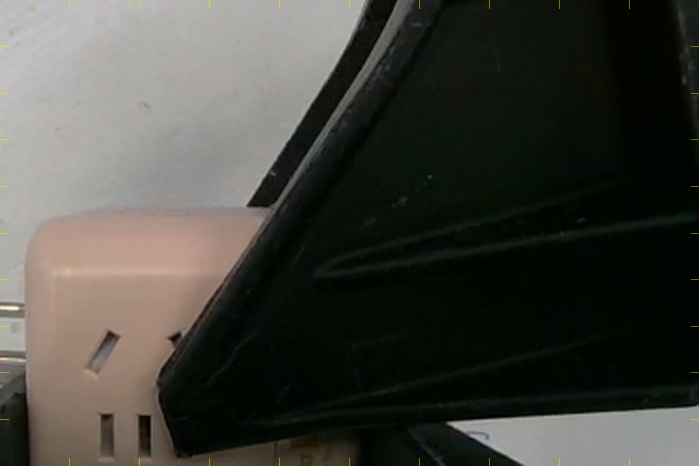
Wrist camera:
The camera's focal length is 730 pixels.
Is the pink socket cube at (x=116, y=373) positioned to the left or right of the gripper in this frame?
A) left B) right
A
